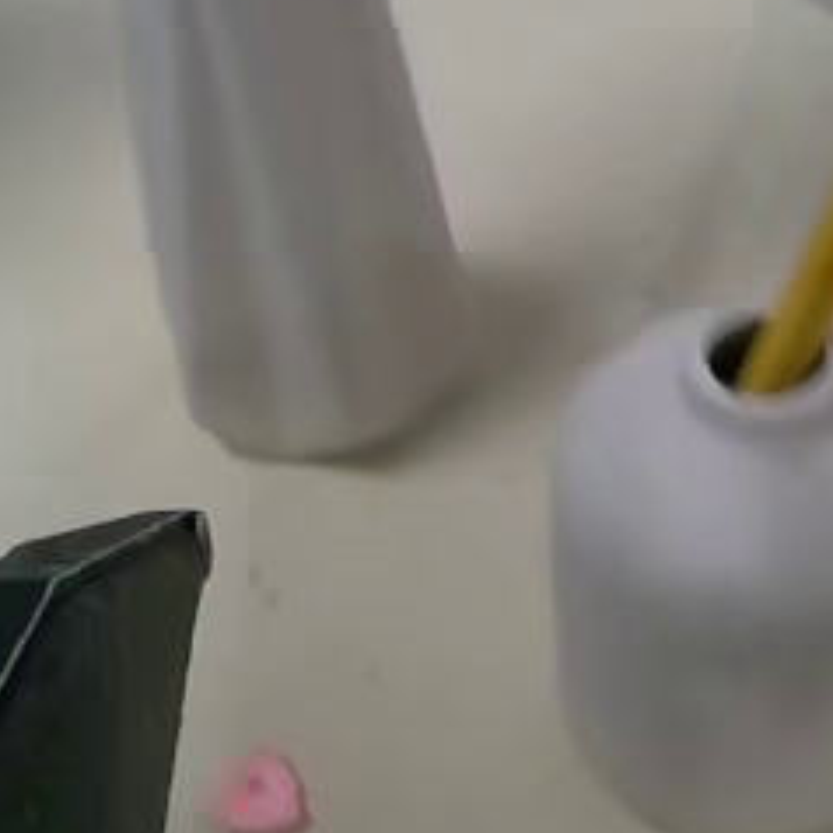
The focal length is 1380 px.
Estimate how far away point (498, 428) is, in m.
0.333
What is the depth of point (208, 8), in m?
0.252
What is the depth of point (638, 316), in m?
0.358
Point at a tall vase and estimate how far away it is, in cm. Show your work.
Position in the image: (306, 260)
Opposite edges: (139, 145), (408, 81)
Apparent size = √((408 − 139)² + (145 − 81)²) = 277 px
Actual size ≈ 5.6 cm
Depth = focal length × actual size ÷ apparent size = 1380 × 5.6 ÷ 277 = 27.9 cm
